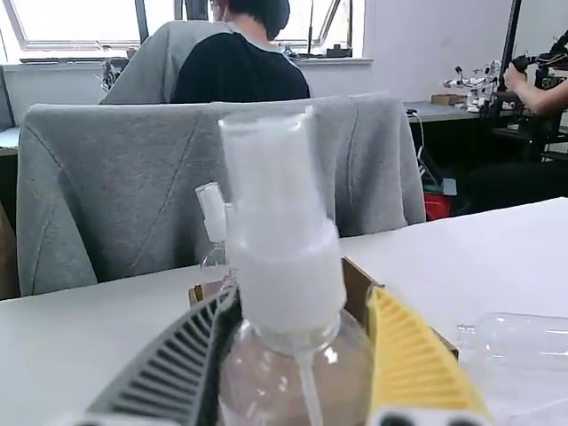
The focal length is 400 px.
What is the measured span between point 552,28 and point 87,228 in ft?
10.92

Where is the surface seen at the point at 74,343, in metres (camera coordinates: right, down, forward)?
(-0.194, 0.119, 0.371)

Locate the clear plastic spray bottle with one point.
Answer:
[294,373]

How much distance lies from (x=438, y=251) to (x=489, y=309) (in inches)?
4.75

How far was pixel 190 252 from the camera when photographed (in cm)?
50.7

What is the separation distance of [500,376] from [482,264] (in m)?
0.18

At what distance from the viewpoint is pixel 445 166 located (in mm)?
2217

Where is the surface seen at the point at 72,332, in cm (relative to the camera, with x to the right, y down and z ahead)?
(-20.4, 11.3, 38.6)

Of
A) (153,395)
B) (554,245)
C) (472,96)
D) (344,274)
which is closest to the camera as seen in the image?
(153,395)

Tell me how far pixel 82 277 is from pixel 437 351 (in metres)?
0.47

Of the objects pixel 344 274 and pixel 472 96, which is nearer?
pixel 344 274

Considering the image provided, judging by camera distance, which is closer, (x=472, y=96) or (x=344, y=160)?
(x=344, y=160)

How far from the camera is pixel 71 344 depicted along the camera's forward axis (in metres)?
0.37

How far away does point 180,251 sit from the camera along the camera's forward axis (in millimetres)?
507

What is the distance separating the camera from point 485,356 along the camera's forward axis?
32.7cm

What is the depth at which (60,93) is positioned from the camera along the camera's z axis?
224.7 centimetres

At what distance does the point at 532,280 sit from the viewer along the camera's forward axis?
0.43 metres

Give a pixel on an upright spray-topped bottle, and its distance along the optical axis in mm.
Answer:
(282, 256), 91 mm

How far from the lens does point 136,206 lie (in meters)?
0.47
